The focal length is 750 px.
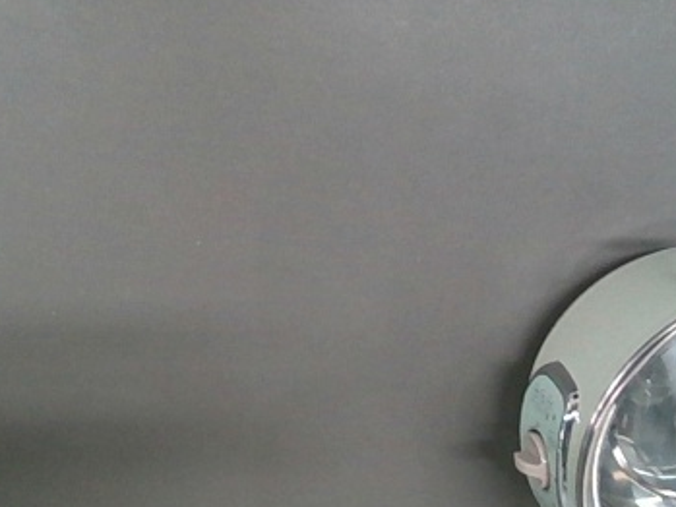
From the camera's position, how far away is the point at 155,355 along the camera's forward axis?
1.856 feet

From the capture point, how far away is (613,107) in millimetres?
547

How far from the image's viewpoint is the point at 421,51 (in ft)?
1.755

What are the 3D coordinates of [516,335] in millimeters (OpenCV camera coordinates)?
(135, 63, 574)

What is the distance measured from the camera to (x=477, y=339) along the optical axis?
0.573m

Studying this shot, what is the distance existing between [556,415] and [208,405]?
25.9 centimetres

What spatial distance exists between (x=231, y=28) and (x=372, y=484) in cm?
36.2

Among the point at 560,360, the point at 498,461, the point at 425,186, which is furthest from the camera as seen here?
the point at 498,461

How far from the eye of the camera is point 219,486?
1.926 feet

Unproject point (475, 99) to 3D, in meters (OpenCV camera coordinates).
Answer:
(0.096, -0.107, 0.542)

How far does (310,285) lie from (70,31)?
9.66 inches

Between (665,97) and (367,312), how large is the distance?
26.0 cm

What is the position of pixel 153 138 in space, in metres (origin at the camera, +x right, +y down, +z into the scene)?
(-0.132, -0.082, 0.538)

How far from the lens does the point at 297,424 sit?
58.0 centimetres

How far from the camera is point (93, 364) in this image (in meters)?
0.565

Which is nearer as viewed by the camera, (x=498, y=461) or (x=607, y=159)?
(x=607, y=159)

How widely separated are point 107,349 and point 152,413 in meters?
0.061

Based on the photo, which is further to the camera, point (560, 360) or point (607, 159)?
point (607, 159)

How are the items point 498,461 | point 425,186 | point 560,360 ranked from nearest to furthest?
point 560,360 → point 425,186 → point 498,461

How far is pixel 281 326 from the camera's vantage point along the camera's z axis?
56.5cm

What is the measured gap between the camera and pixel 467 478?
0.594 meters

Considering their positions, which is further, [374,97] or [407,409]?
[407,409]

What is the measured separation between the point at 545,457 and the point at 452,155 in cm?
22.0
